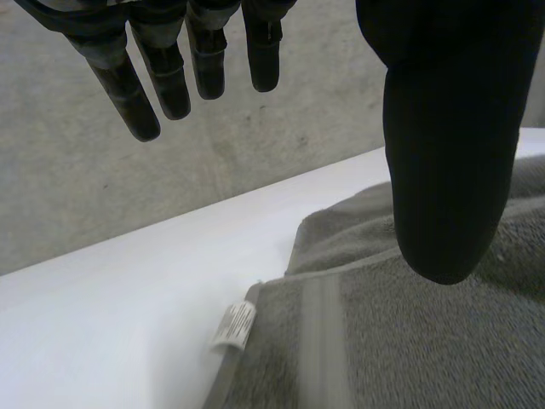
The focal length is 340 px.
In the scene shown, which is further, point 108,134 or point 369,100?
point 369,100

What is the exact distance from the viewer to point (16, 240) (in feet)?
1.959

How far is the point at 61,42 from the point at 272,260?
501 mm

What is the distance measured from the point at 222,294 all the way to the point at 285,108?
454 mm

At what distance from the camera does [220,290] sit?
43.2cm

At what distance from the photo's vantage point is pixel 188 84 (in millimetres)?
641

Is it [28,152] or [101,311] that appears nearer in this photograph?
[101,311]

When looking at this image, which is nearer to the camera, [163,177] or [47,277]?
[47,277]

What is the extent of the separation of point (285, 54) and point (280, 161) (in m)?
0.225

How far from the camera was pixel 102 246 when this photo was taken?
0.625 m

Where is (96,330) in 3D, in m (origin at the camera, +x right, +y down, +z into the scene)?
(-0.210, 0.146, 0.395)

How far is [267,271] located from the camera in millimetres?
459

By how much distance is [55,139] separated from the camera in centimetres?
58.1

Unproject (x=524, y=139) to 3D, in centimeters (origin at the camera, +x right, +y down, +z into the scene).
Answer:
(48.9, -13.2, 64.4)

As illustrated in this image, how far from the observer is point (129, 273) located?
0.510 meters

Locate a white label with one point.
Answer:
(234, 325)

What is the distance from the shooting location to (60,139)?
58.4 cm

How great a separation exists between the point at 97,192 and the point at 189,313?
0.361 m
